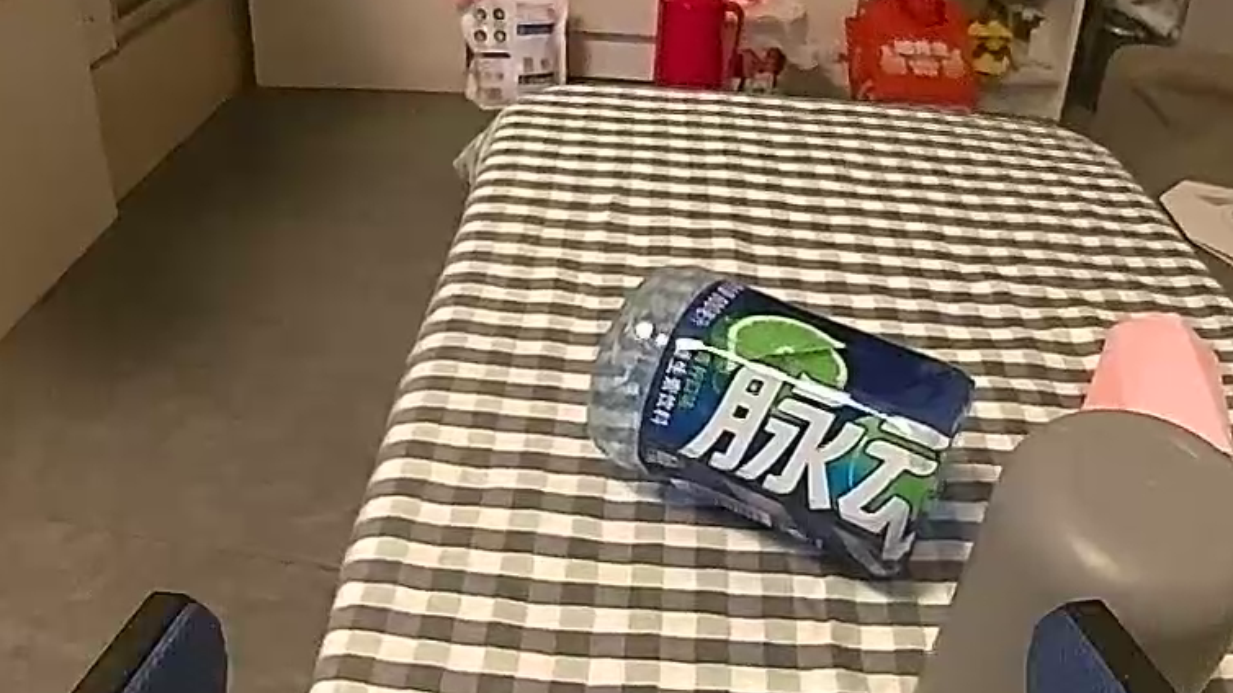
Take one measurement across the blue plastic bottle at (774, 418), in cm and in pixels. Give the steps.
Real span ≈ 11.1 cm
Opposite edges: (599, 348), (942, 485)
Apparent span = sqrt((942 - 599)^2 + (485 - 348)^2) = 369 px
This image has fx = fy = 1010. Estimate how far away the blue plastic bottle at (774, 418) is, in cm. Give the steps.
Distance from the camera = focal length * real span / apparent span = 1010 * 11.1 / 369 = 30.4 cm
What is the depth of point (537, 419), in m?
0.365
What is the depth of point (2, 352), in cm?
120.1
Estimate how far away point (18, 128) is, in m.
1.216
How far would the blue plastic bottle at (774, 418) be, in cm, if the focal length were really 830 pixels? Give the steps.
Distance from the camera = focal length * real span / apparent span = 830 * 11.1 / 369 = 25.0 cm
